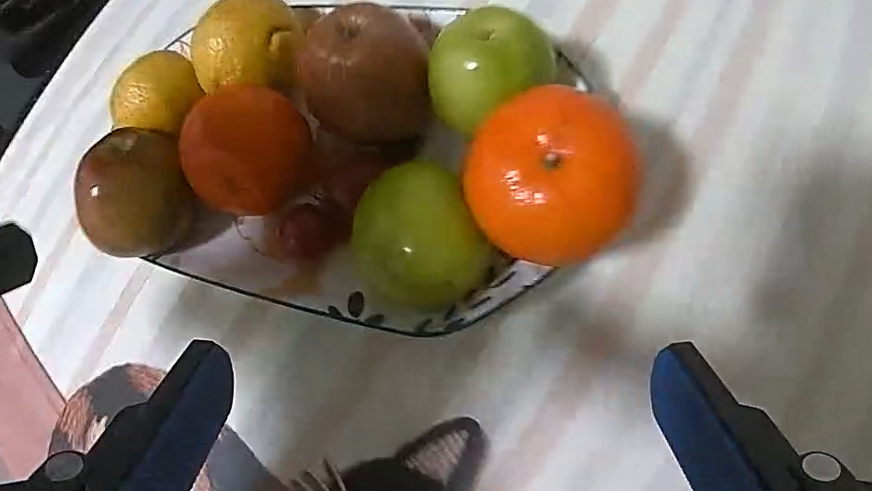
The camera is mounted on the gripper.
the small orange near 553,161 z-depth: 18.0 cm
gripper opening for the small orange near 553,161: 6.0 cm
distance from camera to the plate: 26.7 cm
